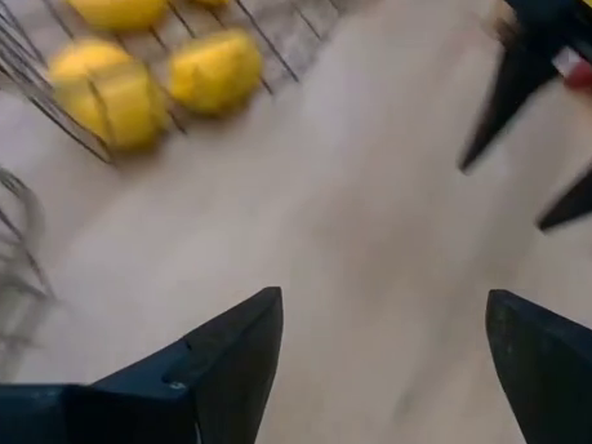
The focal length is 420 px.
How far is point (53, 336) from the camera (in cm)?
23.9
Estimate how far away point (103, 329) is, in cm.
24.9
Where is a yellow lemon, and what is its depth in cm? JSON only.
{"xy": [216, 71], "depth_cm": 27.3}
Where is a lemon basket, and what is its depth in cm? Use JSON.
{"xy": [129, 66], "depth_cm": 24.9}
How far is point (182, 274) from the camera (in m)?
0.27
